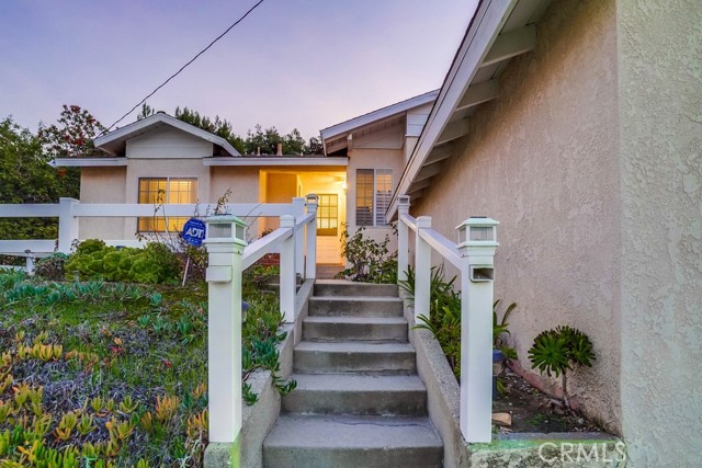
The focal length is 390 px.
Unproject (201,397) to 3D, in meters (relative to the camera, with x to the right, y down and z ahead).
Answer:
(-0.85, 0.93, 2.25)

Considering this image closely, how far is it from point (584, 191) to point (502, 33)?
1.37 metres

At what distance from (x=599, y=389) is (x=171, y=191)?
34.2 ft

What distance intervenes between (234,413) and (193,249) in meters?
3.12

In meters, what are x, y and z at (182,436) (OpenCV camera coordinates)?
(-0.86, 1.04, 2.01)

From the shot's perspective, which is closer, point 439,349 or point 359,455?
point 359,455

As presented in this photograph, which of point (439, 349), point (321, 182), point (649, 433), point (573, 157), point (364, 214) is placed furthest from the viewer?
point (321, 182)

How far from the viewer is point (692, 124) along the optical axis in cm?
197

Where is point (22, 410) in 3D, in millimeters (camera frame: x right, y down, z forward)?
(-1800, 967, 2156)

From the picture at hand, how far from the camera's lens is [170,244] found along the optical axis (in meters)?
5.05

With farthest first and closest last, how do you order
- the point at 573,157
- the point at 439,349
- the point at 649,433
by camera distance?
the point at 439,349 > the point at 573,157 > the point at 649,433

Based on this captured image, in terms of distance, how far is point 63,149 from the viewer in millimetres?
17547

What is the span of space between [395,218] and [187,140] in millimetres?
6013

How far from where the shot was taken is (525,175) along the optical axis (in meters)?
3.04

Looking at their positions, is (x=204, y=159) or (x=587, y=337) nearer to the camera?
(x=587, y=337)

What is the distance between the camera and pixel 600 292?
2.11 metres

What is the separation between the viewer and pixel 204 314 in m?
3.50

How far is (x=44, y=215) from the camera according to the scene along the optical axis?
5582mm

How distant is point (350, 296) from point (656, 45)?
3561mm

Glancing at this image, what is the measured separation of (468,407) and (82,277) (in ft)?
15.9

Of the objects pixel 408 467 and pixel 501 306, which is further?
pixel 501 306

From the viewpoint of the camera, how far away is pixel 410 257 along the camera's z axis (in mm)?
7762

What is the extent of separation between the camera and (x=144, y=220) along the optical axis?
33.0 feet
